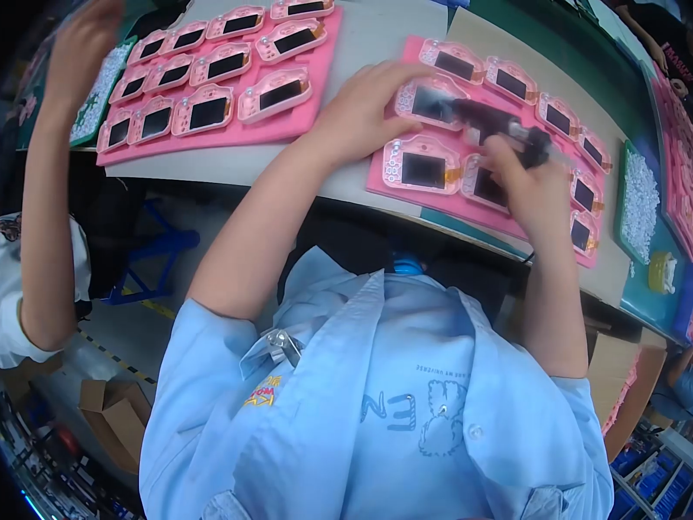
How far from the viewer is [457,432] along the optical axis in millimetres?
143

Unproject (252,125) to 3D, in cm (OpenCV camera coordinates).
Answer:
(-10.7, -15.0, 25.6)

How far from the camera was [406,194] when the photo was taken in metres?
0.27

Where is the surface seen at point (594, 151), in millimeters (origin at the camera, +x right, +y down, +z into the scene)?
(387, -183, 256)

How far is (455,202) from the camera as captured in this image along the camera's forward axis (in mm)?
268

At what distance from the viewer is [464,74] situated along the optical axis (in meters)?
0.24

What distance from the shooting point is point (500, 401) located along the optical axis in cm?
14.7

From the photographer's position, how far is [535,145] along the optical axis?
0.16 m

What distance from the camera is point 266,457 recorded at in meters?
0.11

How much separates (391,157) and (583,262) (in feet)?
1.04

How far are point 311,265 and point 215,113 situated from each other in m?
0.28

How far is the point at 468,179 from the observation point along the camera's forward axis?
0.856ft

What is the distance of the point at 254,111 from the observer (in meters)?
0.25

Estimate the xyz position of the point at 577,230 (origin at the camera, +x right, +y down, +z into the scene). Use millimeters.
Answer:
(323, -48, 269)
